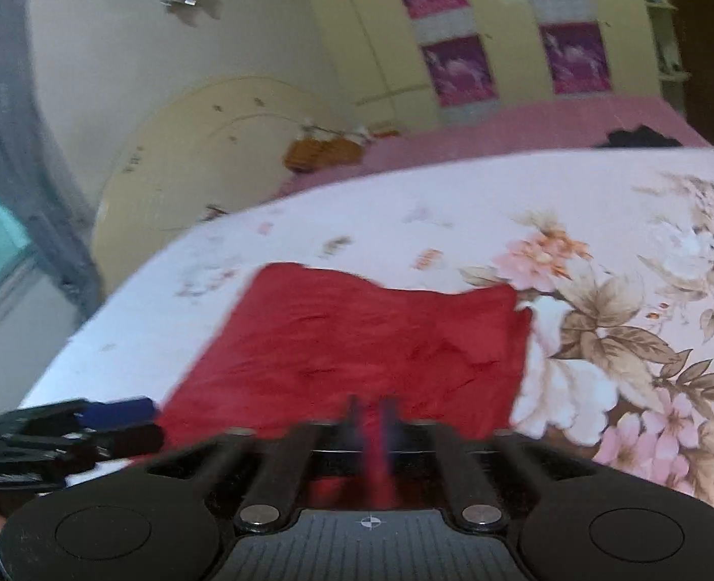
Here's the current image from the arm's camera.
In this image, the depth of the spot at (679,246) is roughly 0.261 metres.
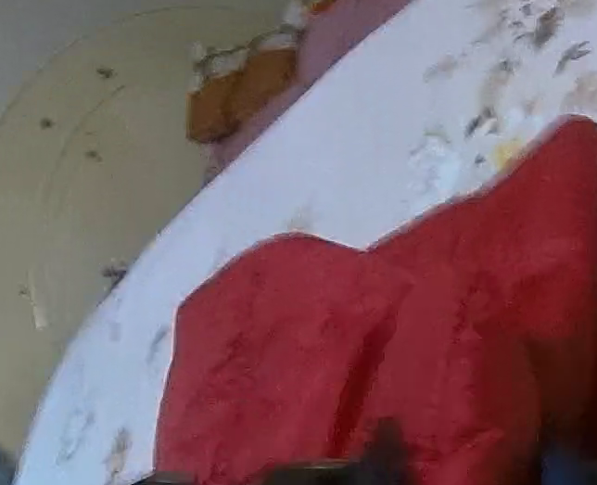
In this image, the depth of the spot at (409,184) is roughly 0.422 metres.
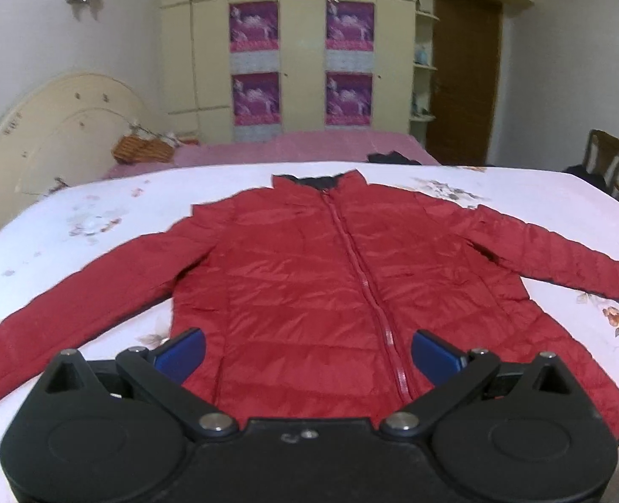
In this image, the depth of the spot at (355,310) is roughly 0.318 metres.
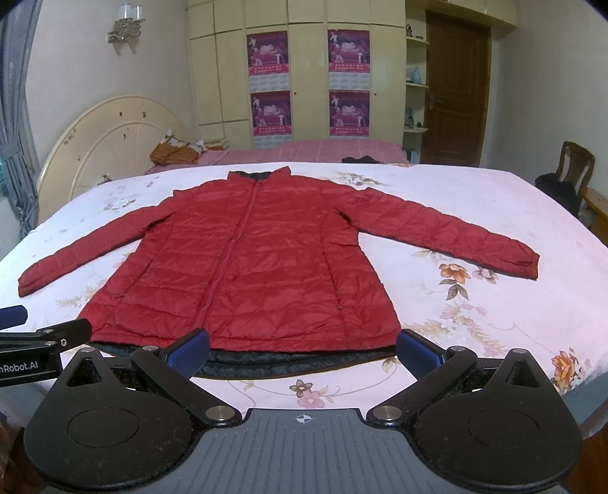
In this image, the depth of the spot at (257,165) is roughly 0.866 metres.
